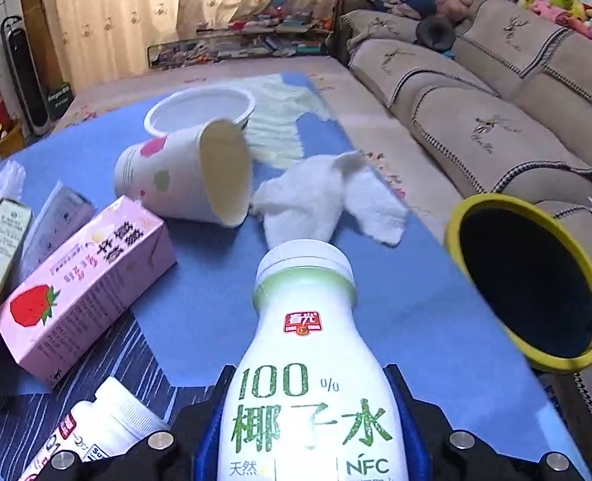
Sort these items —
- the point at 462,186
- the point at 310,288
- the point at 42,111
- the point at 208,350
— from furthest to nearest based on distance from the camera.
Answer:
the point at 42,111 → the point at 462,186 → the point at 208,350 → the point at 310,288

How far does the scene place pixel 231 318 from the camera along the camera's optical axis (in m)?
0.192

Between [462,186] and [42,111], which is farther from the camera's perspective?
[42,111]

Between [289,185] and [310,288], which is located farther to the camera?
[289,185]

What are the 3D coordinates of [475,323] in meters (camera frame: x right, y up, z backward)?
(0.120, -0.052, -0.199)

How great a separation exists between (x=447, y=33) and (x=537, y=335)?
6.485 feet

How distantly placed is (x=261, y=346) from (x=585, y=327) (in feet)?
1.337

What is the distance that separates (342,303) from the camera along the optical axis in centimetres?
10.3

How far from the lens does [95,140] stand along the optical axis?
305 millimetres

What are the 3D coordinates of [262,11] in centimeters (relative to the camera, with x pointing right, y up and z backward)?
(-26.5, 177.5, -217.7)

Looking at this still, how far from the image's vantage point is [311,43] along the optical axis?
6.985 ft

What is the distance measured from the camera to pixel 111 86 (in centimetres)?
194.2

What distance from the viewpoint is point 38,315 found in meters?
0.143

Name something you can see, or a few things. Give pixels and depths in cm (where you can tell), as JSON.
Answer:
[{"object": "small white bottle", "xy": [99, 437]}, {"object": "blue table", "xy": [210, 293], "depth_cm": 20.3}, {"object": "tipped paper cup", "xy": [187, 177], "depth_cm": 19.6}, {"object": "white tissue", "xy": [325, 200], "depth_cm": 23.5}, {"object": "white bowl", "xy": [198, 111], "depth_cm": 29.6}, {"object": "pink strawberry milk carton", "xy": [83, 288], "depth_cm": 15.7}]

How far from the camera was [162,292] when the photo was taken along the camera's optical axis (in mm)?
201

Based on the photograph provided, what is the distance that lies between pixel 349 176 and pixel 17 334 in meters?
0.253

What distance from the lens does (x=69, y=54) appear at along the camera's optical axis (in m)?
1.885

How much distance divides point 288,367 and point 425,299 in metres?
0.157
